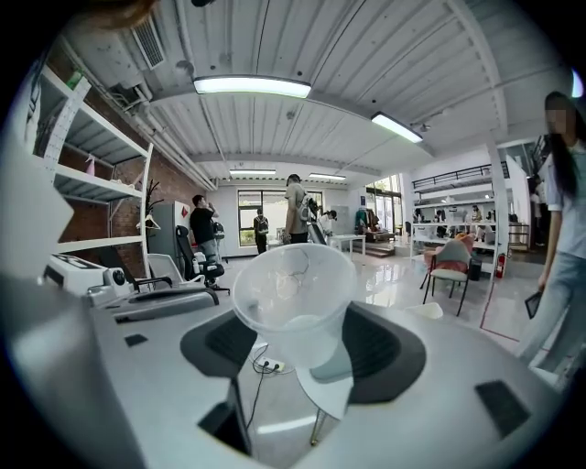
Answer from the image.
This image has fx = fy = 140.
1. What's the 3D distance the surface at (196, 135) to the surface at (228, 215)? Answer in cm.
Looks like 300.4 centimetres.
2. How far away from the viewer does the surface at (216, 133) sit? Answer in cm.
About 207.2 centimetres from the camera.
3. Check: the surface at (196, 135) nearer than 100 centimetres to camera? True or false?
false
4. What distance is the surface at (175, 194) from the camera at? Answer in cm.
It's 240.7 centimetres away.
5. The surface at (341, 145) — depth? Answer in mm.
Around 2790 millimetres.
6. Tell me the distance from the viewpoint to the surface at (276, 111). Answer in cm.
Roughly 176.3 centimetres from the viewpoint.
